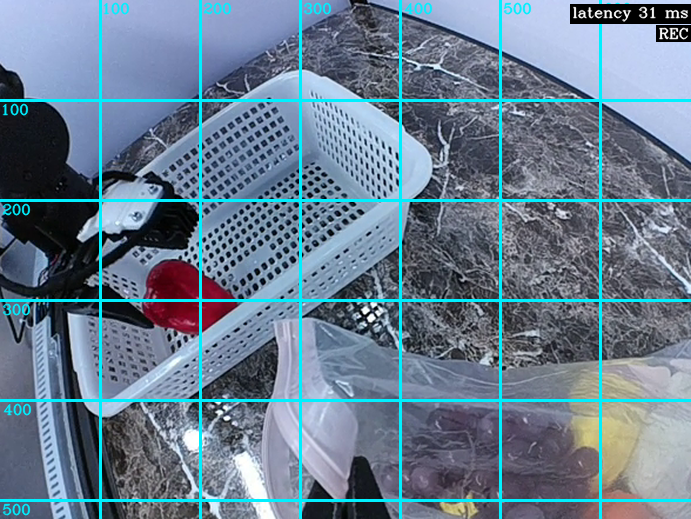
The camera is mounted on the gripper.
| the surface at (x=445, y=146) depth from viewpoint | 440 millimetres |
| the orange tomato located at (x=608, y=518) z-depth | 192 millimetres |
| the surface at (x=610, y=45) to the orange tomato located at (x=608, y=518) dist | 479 millimetres |
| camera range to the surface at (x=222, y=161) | 453 millimetres |
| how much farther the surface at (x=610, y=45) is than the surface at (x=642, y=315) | 85 millimetres |
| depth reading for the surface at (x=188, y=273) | 360 millimetres |
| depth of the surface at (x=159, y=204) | 250 millimetres |
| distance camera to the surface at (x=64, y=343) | 463 millimetres |
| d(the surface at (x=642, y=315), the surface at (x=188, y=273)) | 409 millimetres |
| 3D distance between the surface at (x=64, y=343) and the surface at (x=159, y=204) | 378 millimetres |
